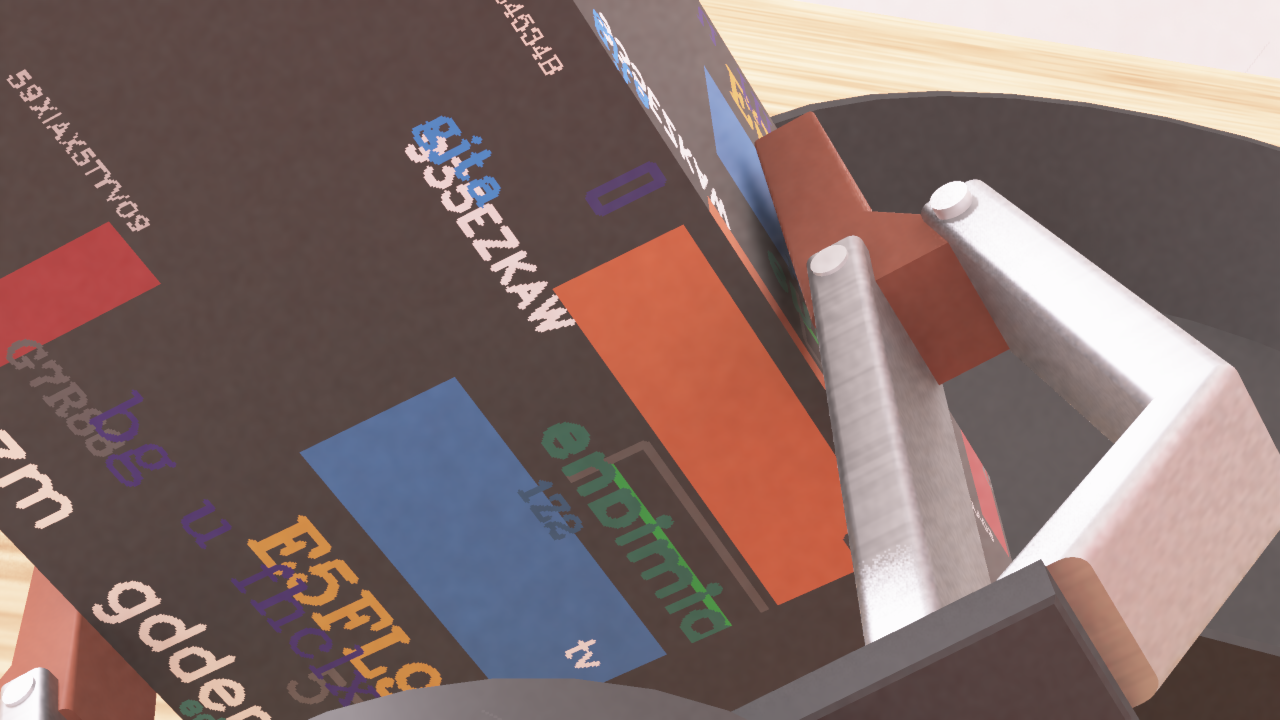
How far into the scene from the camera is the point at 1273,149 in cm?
60.2

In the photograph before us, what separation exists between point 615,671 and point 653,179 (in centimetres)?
7.5

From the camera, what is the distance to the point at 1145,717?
0.42 meters

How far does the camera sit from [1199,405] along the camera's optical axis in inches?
8.78

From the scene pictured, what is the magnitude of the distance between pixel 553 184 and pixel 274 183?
0.101 ft

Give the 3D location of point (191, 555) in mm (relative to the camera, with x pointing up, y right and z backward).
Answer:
(-24, -56, -296)

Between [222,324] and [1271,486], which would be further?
[222,324]

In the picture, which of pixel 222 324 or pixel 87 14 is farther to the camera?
pixel 222 324

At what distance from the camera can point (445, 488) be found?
0.29 m

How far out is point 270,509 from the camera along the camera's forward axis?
0.959 feet

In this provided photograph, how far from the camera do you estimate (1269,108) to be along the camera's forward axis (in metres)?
0.76

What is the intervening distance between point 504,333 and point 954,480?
0.186ft

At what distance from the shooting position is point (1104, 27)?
1102 millimetres

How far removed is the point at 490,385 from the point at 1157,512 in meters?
0.09

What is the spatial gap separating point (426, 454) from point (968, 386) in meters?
0.28

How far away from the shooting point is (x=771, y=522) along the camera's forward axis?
298mm

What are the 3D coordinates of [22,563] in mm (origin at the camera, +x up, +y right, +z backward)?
(-36, -110, -428)

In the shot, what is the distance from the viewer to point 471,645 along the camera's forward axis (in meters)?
0.31

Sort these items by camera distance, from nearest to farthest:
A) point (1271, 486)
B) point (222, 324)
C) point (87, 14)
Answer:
point (1271, 486) < point (87, 14) < point (222, 324)

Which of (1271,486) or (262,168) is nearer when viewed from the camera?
(1271,486)

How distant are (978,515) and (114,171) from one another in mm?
144

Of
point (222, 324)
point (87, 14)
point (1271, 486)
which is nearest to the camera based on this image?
point (1271, 486)

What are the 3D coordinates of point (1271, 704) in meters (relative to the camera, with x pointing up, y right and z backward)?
(-0.059, 0.108, -0.410)
